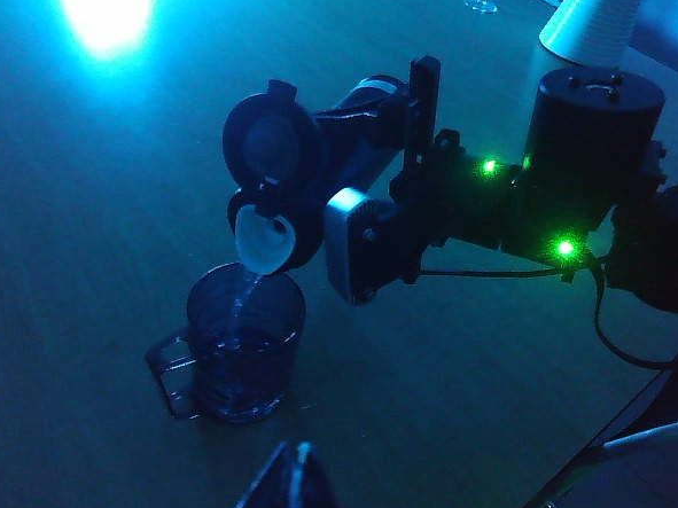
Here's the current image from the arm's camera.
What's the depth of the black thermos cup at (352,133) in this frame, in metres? 0.327 m.
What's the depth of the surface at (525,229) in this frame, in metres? 0.316 m.
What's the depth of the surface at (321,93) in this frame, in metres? 0.751 m.
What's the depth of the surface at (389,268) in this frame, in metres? 0.323 m.
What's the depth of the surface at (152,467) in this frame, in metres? 0.357 m.
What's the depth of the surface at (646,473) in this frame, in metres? 1.223 m.
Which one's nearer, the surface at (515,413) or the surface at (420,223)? The surface at (420,223).
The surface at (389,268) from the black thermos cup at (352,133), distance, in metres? 0.088 m.
